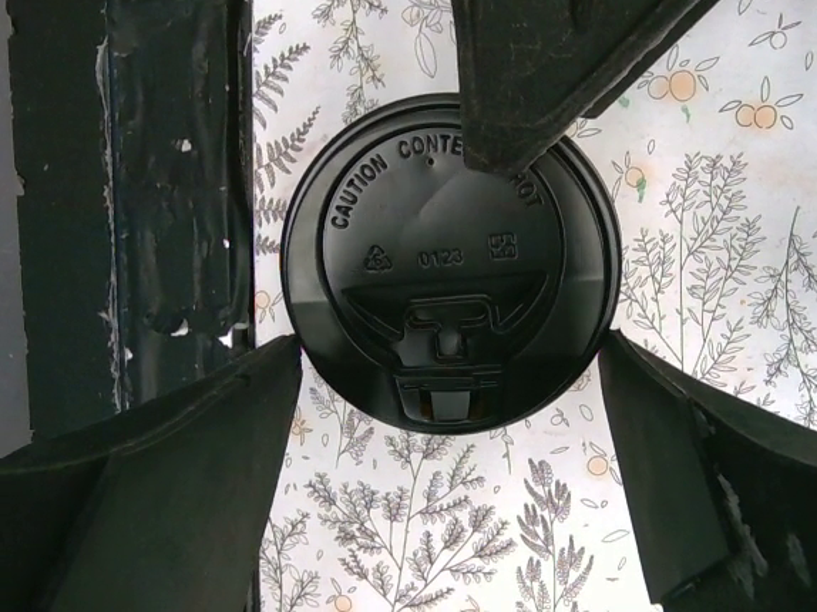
Input: How much farther forward along the approach axis is the round black plastic lid at pixel (450, 291) than the fingertips?
Output: 6 millimetres.
